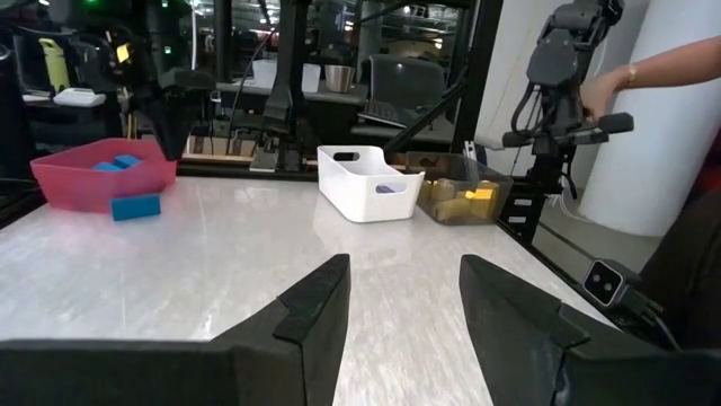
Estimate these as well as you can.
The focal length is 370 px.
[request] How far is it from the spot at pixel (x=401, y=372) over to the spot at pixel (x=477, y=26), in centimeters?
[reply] About 69.2 centimeters apart.
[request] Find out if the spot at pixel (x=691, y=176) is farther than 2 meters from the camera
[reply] yes
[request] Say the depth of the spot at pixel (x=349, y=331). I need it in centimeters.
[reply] That's 35.4 centimeters.
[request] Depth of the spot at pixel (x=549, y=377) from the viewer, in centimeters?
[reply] The spot at pixel (x=549, y=377) sits about 6.1 centimeters away.
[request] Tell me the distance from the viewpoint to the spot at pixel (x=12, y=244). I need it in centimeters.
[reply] Close to 42.5 centimeters.
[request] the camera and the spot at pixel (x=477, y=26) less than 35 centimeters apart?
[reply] no
